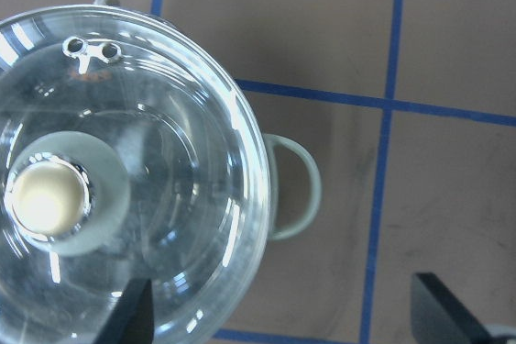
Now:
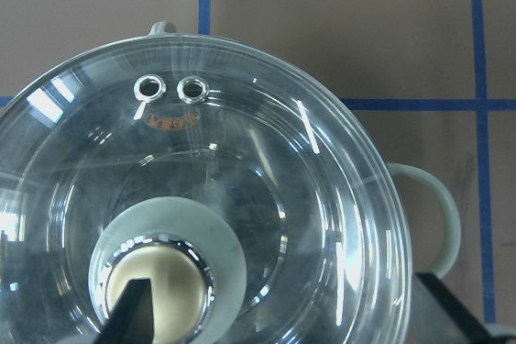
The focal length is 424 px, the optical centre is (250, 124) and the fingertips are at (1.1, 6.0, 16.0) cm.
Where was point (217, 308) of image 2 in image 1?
[100, 221]
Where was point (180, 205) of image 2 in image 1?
[85, 139]
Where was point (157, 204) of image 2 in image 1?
[67, 135]
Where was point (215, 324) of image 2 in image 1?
[96, 233]
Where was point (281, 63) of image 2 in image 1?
[185, 39]
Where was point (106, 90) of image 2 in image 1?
[49, 44]
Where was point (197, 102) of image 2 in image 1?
[112, 62]
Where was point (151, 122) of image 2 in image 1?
[73, 73]
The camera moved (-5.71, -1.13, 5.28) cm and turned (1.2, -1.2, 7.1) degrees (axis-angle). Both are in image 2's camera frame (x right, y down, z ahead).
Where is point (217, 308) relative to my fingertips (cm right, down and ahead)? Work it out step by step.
In image 1: (100, 221)
Lens distortion: small
Without the rotation = (100, 221) rotated by (-1.2, 1.2, -7.1) degrees = (123, 247)
Parallax in x = 123 - 217 = -94 px
Pixels from centre = 123 - 250 = -127 px
Depth = (focal length * move right - pixels from centre * move ahead) / parallax = (424 * (-5.71) - (-127) * 5.28) / (-94) = (-2421.04 - (-670.56)) / (-94) = -1750.48 / (-94) = 18.6 cm
Right of the camera = (x - centre x) * depth / focal length = (217 - 250) * 18.6 / 424 = -1.4 cm
Down from the camera = (y - centre y) * depth / focal length = (308 - 124) * 18.6 / 424 = 8.1 cm
From the fingertips = (right, down, depth) - fingertips = (-1.4, 8.1, 18.6) - (1.1, 6.0, 16.0) = (-2.5, 2.1, 2.6) cm
Would closing now pinch that exact spot? no
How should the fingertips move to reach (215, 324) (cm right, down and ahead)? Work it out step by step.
In image 1: (96, 233)
Lens distortion: small
Without the rotation = (96, 233) rotated by (-1.2, 1.2, -7.1) degrees = (120, 259)
Parallax in x = 120 - 215 = -95 px
Pixels from centre = 120 - 250 = -130 px
Depth = (focal length * move right - pixels from centre * move ahead) / parallax = (424 * (-5.71) - (-130) * 5.28) / (-95) = (-2421.04 - (-686.4)) / (-95) = -1734.64 / (-95) = 18.3 cm
Right of the camera = (x - centre x) * depth / focal length = (215 - 250) * 18.3 / 424 = -1.5 cm
Down from the camera = (y - centre y) * depth / focal length = (324 - 124) * 18.3 / 424 = 8.6 cm
From the fingertips = (right, down, depth) - fingertips = (-1.5, 8.6, 18.3) - (1.1, 6.0, 16.0) = (-2.6, 2.6, 2.3) cm
Would closing now pinch that exact spot? no
